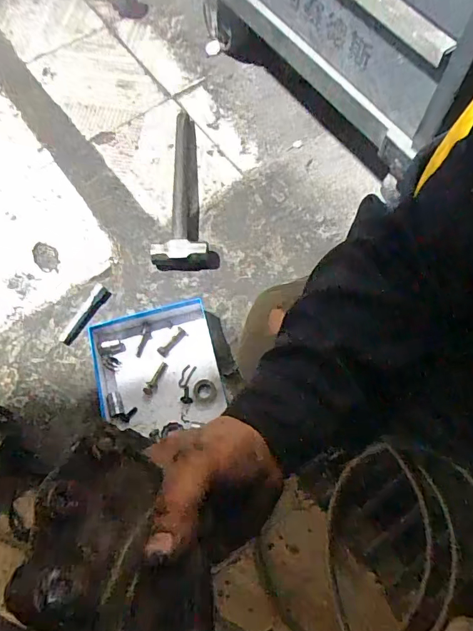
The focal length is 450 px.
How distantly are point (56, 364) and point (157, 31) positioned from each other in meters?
1.08

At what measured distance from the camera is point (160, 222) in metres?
0.95

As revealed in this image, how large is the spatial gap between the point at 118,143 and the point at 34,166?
0.20 metres

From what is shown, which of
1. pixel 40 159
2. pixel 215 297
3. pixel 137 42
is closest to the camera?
pixel 215 297

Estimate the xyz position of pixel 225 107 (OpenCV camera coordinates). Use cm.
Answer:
(-2.6, -50.2, 108.2)

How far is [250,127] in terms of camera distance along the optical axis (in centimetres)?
106.0

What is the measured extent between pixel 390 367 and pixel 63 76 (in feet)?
4.04

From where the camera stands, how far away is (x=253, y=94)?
3.659ft

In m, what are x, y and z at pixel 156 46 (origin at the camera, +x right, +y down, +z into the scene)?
(-0.233, -0.784, 1.305)

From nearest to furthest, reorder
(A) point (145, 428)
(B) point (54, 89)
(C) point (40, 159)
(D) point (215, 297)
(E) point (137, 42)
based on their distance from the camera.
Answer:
(A) point (145, 428), (D) point (215, 297), (C) point (40, 159), (B) point (54, 89), (E) point (137, 42)

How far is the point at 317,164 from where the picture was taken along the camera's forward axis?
988mm

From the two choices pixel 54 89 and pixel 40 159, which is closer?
pixel 40 159

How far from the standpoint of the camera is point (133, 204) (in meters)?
0.97

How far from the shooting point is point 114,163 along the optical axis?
3.366 ft

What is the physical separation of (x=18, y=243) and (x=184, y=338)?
427 millimetres

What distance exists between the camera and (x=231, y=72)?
1.15m

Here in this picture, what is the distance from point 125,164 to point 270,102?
0.39 metres

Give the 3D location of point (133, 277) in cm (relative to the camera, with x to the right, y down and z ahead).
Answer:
(-20.7, -7.7, 89.6)

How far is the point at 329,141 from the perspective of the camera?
1.02 metres

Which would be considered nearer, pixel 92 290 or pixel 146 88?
pixel 92 290

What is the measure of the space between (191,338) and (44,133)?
0.67m

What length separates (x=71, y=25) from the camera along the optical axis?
141.6cm
